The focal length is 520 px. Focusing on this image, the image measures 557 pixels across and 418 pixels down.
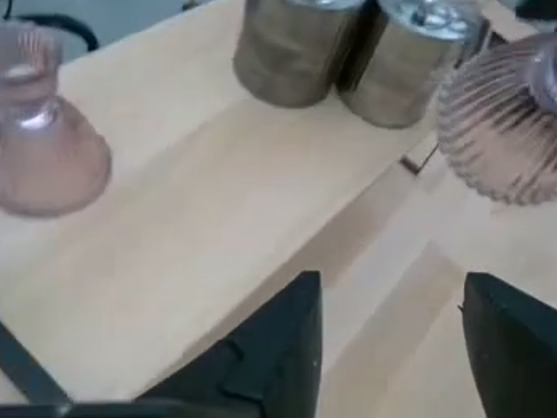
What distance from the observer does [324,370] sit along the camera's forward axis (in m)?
0.434

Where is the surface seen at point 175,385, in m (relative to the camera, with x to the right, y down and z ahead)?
(-0.012, 0.021, 0.065)

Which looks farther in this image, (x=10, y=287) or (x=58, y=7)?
(x=58, y=7)

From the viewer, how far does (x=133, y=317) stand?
28.2 centimetres

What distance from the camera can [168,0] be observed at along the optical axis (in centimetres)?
185.3

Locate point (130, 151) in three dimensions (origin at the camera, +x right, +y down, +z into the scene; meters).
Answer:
(-0.090, -0.036, 0.332)

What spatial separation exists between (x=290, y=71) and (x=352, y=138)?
0.223 ft

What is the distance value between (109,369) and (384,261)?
0.297 metres

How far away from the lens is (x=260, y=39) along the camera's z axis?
0.335m

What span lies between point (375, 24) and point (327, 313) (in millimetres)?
250

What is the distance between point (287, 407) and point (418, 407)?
0.403 meters

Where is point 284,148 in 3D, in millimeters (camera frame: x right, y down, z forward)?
(5, -42, 357)

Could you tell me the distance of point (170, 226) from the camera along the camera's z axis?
31.2 centimetres

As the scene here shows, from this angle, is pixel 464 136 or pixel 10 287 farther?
pixel 10 287

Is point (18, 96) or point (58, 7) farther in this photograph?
point (58, 7)

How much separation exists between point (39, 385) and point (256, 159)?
0.181 meters

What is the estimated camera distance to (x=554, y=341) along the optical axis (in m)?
0.069

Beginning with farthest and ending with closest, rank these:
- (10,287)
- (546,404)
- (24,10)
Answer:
(24,10) → (10,287) → (546,404)

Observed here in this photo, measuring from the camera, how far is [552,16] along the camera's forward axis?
137 mm

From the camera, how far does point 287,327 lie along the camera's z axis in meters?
0.080

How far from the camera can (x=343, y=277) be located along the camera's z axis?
0.480 metres

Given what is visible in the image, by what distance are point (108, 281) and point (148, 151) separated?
0.088 meters

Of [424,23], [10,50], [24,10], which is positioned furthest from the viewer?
[24,10]
